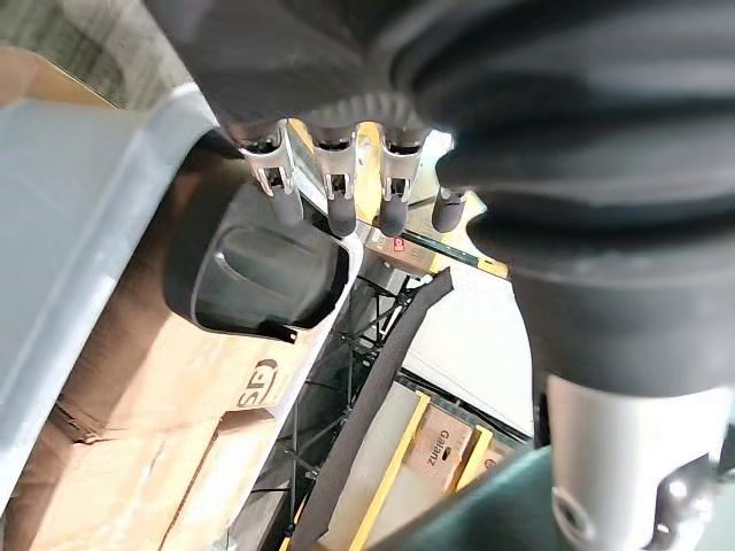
**how about the spot at (160,450), is it farther than 10 cm from the camera
(Y/N)**
Y

**Tell me the distance from the viewpoint to the spot at (216,179). Give it in cm. Number only.**
22.5

**Give the depth of the spot at (552,501) relative to the camera. Give it in cm. Number only.**
7.5

**Now determine: the spot at (67,346) or the spot at (68,83), which is farther from the camera?**
spot at (68,83)

**distance the spot at (552,501) and the spot at (620,296)
Give it in cm. Number only.**
5.1

**Estimate how far from the lens the spot at (620,296) is. Give it in cm. Number only.**
5.0

**What's the straight distance from the spot at (67,346) over to the spot at (160,450) (cm)? Number only.**
17.6

**How much distance separates the camera from the spot at (656,381) (cm)? Number only.**
5.3

